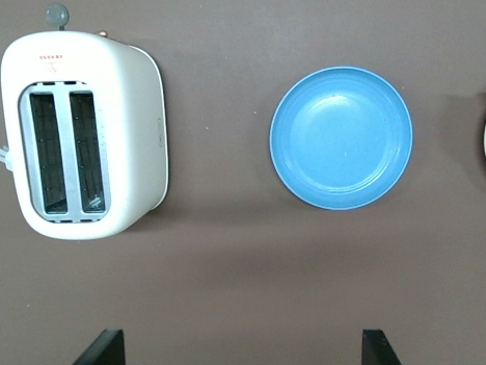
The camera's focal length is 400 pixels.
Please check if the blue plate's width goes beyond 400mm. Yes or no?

no

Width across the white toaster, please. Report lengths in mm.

~185mm

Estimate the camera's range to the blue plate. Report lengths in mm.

~574mm

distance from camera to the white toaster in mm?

~457mm

